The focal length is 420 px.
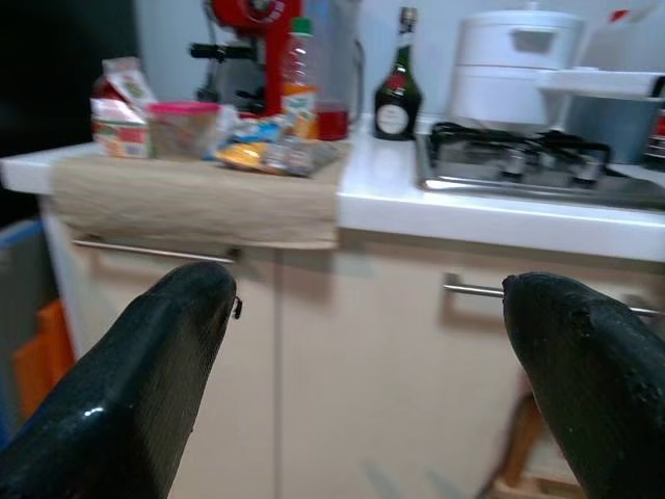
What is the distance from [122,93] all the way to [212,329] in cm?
50.3

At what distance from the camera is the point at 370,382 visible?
0.505m

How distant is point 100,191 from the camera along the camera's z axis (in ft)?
1.492

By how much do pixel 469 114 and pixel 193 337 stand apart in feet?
2.294

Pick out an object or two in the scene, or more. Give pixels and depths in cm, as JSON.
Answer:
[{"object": "groceries", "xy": [187, 131], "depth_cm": 50.1}]

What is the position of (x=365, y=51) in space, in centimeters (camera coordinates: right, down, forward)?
(7.0, -41.2, 88.2)

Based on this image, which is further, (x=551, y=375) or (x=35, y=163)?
(x=35, y=163)

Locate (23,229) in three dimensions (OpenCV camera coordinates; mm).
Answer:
(-369, -19, 493)

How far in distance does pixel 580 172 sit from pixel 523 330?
0.432 metres

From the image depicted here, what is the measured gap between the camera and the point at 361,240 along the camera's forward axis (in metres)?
0.441

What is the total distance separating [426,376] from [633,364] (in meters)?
0.451

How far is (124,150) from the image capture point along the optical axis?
1.678ft

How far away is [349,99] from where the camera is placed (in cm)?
78.7

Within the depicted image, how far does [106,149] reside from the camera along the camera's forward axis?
514mm

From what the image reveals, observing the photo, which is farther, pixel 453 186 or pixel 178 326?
pixel 453 186

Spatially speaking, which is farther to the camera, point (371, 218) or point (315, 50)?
point (315, 50)

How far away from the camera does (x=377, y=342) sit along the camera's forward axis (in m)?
0.483

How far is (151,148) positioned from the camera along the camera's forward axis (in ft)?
1.684
